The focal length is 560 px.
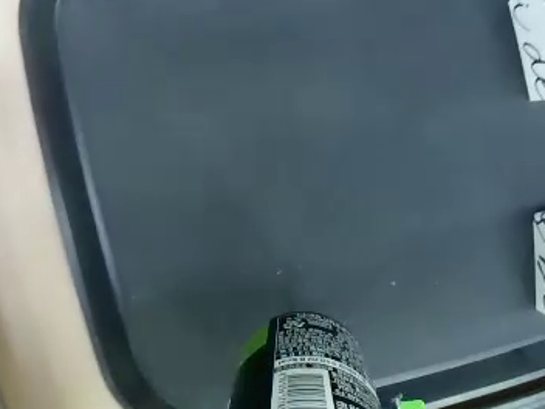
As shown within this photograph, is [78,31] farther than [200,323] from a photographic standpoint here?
No

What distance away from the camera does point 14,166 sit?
234 mm

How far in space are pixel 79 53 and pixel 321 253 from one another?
0.139m

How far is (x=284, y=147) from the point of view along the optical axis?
0.243 meters

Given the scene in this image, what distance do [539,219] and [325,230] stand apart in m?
0.106

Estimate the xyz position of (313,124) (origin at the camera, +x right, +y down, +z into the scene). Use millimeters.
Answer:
(18, -35, 243)

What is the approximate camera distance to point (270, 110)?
240 mm

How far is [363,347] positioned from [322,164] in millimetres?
89

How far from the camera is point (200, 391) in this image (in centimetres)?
25.3

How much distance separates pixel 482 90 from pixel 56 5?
0.196m

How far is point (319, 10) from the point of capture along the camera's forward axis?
236 millimetres

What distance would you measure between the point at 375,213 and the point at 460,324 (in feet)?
0.238

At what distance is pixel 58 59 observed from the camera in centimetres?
22.8

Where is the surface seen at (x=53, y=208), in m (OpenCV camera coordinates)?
(-0.098, 0.000, 0.239)

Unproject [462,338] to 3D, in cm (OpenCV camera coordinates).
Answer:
(9.5, 6.5, 26.2)

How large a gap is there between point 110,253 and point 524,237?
0.197 metres

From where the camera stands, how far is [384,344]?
25.9cm

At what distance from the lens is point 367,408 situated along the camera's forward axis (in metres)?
0.142

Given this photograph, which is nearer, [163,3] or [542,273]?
[163,3]

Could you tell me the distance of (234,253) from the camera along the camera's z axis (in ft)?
0.809
